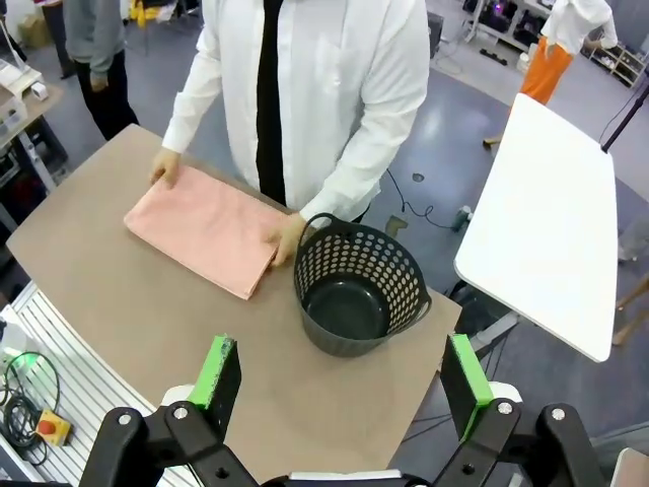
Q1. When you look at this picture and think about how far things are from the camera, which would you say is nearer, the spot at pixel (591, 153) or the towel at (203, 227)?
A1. The towel at (203, 227) is nearer the lens.

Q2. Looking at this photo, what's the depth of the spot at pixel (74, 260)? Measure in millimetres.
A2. 813 mm or so.

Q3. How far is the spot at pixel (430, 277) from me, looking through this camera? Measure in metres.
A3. It's about 1.952 m away.

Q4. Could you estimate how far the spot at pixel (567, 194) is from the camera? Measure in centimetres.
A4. About 116.6 cm from the camera.

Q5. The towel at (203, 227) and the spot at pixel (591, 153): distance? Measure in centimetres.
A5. Roughly 166.7 cm.

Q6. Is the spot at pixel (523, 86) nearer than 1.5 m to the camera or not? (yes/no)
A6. No.

